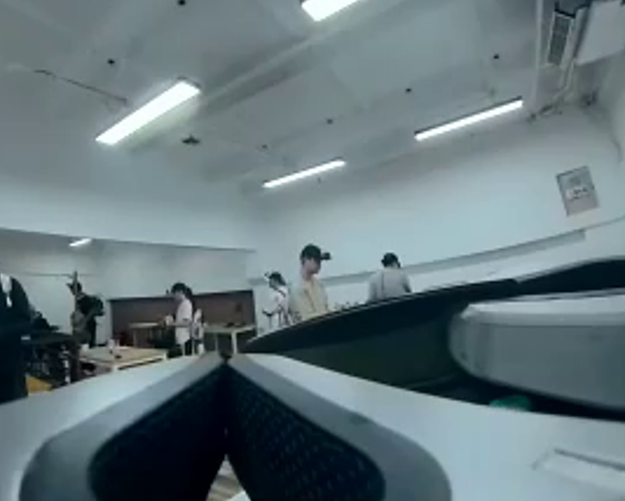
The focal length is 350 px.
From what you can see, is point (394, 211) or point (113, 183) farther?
point (394, 211)

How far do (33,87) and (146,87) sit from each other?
1.241 meters

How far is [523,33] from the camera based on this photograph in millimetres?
3136

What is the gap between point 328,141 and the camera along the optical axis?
15.951 ft

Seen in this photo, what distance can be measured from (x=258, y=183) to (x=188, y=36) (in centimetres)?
350.0

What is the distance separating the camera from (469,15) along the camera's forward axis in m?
2.813

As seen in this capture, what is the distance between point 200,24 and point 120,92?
132.7cm

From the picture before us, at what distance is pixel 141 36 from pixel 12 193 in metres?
2.206

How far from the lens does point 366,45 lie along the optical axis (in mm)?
3082

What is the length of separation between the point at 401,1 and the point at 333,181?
348.0 cm

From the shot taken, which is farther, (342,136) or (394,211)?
(394,211)

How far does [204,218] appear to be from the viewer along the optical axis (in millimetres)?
5485

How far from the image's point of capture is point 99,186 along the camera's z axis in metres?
3.819

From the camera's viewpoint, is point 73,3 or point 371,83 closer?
point 73,3

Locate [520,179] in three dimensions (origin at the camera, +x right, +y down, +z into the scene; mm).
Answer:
(2932, -885, 4735)

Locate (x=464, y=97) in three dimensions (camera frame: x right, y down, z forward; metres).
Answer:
(2.019, -1.864, 4.234)

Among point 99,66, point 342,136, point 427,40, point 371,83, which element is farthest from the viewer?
point 342,136

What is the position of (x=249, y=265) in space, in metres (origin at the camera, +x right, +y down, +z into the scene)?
(-1.134, 0.294, 6.398)

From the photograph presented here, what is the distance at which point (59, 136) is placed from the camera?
3319 mm

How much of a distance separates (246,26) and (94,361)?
3.882 metres

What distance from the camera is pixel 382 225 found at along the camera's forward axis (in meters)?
5.550

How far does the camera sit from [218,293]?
635.4cm

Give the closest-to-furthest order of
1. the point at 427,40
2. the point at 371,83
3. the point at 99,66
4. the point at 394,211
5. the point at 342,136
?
the point at 99,66 < the point at 427,40 < the point at 371,83 < the point at 342,136 < the point at 394,211
